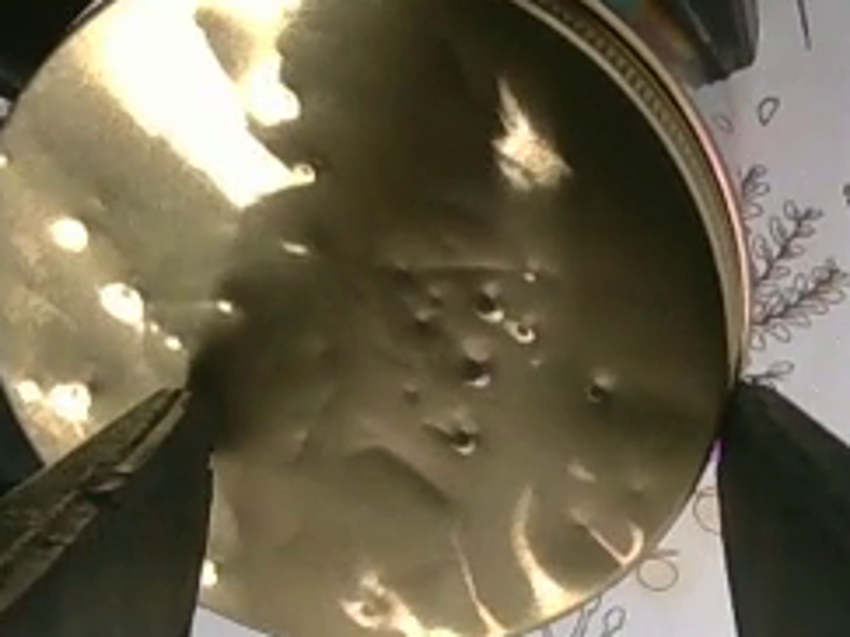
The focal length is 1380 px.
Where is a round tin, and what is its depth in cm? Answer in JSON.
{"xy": [355, 180], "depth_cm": 13.7}
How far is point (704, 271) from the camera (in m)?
0.134
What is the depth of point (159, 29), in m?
0.136
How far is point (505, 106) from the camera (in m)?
0.132
